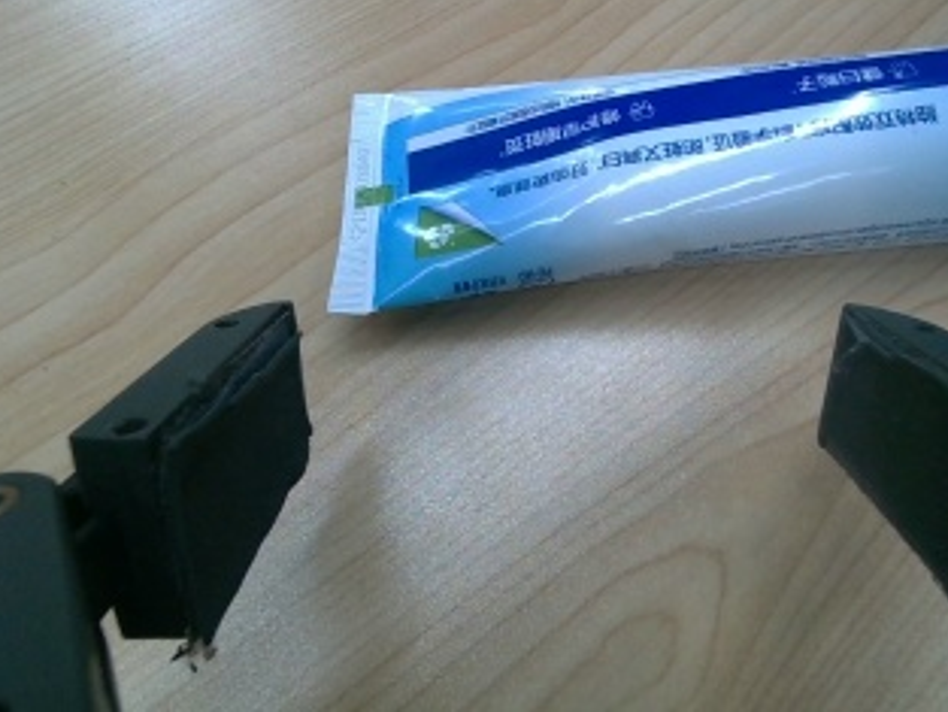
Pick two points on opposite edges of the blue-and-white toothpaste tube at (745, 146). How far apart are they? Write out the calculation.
Physical span ~ 3.6 cm
Edges: (739, 68), (755, 255)
Span in pixels = sqrt((755 - 739)**2 + (255 - 68)**2) = 188 px
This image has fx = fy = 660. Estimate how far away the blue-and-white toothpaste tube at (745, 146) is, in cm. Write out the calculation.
Depth = focal length * physical span / span in pixels = 660 * 3.6 / 188 = 12.6 cm
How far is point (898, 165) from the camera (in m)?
0.117
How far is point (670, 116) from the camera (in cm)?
12.3
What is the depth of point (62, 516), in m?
0.064
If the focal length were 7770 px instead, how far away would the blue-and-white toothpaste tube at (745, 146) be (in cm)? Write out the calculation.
Depth = focal length * physical span / span in pixels = 7770 * 3.6 / 188 = 148.8 cm
